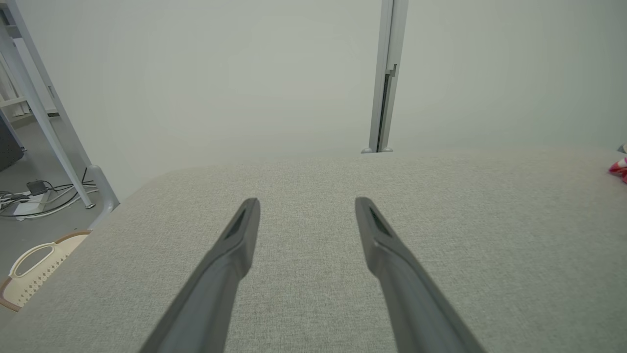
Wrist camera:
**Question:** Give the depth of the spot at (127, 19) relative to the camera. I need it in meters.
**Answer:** 0.611 m

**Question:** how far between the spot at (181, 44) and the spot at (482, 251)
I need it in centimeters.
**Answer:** 83.4 cm

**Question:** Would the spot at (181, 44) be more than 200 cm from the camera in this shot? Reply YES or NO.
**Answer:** NO

